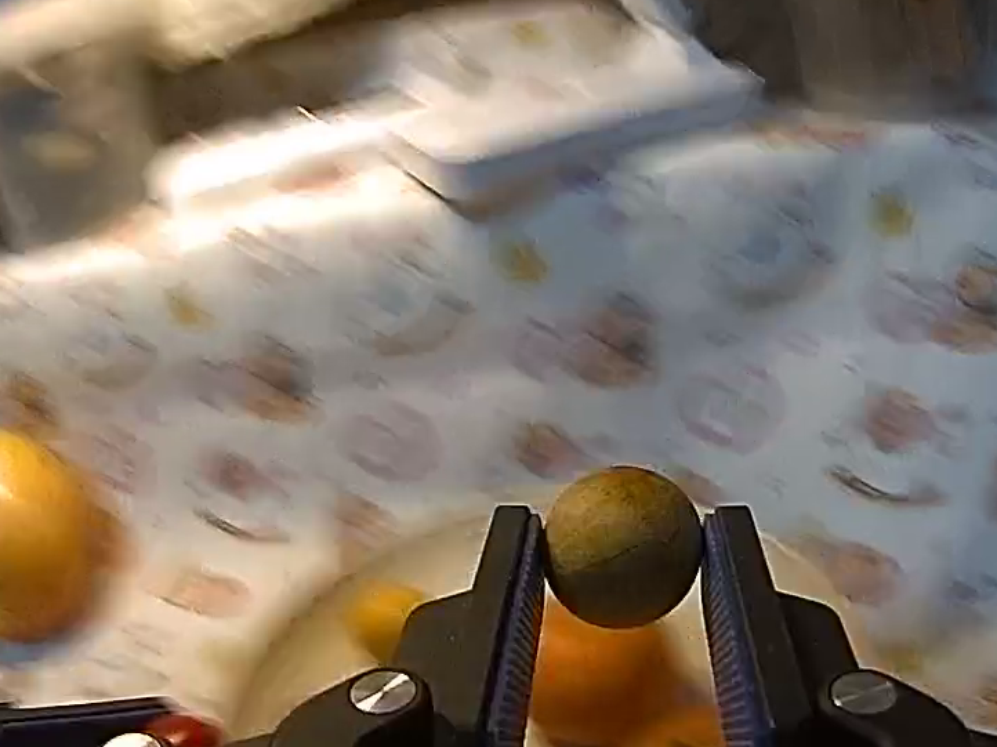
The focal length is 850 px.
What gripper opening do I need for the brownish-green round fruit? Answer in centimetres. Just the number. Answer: 2.1
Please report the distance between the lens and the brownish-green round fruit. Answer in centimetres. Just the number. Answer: 11.1
